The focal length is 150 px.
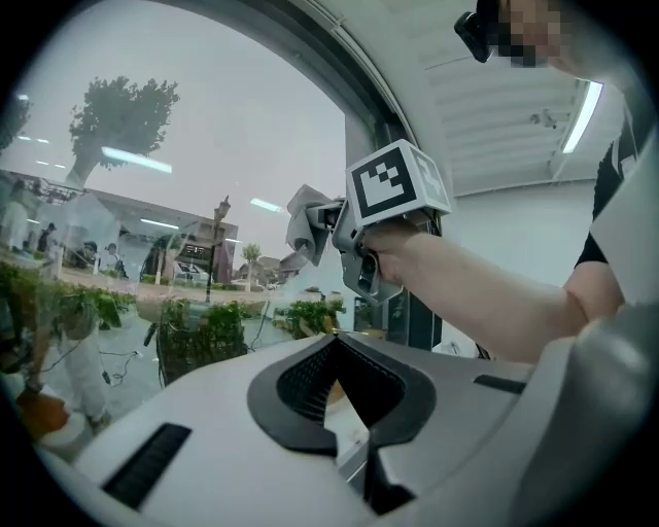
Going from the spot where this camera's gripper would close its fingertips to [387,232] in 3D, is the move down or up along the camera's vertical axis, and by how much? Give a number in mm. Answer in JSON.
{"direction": "up", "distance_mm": 81}

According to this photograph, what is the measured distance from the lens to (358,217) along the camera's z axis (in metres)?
0.141

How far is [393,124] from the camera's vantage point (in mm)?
931

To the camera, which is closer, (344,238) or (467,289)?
(467,289)

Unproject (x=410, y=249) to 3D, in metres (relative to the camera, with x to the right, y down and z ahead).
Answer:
(0.073, -0.010, 0.135)

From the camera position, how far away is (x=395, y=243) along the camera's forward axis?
14.3 centimetres

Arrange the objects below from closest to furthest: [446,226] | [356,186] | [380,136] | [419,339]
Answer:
[356,186]
[419,339]
[380,136]
[446,226]

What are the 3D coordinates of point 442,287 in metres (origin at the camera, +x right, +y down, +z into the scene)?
(0.094, 0.023, 0.115)

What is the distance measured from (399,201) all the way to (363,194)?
1.31 inches

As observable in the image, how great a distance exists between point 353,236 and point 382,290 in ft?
0.248

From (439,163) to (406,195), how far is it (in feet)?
6.657

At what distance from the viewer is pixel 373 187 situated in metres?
0.129

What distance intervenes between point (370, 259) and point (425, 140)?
1.755 meters

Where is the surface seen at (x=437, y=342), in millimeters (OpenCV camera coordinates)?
(979, 767, 1184)

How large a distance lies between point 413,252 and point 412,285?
32 mm

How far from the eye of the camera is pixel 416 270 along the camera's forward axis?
132 millimetres

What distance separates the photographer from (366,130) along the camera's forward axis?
95.0cm

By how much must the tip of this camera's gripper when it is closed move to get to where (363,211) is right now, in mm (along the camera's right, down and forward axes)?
(21, -98, 27)

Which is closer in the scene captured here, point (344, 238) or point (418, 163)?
point (418, 163)

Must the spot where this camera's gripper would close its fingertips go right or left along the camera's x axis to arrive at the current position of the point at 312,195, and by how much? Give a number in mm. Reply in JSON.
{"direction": "left", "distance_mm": 42}

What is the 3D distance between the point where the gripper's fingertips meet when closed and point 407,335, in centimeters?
75.7

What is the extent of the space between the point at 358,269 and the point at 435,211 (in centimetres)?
9.8

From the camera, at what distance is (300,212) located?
0.242 m

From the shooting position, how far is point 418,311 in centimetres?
69.1

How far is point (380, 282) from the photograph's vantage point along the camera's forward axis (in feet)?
0.578

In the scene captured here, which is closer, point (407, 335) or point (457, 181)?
point (407, 335)

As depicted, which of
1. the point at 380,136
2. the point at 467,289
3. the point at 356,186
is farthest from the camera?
the point at 380,136
